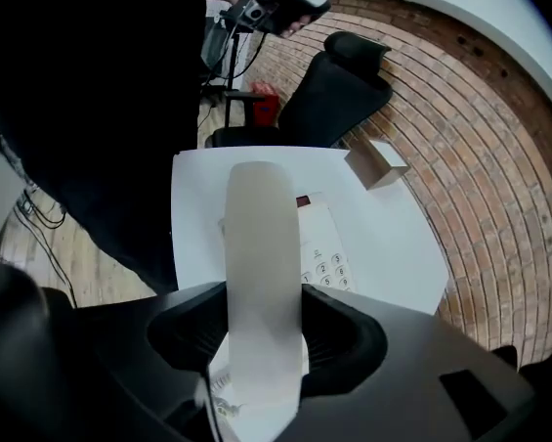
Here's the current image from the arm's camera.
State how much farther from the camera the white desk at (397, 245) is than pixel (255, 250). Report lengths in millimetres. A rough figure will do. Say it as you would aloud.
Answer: two hundred fifty-four millimetres
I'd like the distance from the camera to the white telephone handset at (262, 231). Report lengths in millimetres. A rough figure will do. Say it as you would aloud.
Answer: ninety-five millimetres
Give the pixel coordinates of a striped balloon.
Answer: not visible
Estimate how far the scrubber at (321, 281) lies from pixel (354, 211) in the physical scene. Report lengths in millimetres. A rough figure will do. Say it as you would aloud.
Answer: not found
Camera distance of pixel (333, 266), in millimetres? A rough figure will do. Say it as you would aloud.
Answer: two hundred six millimetres
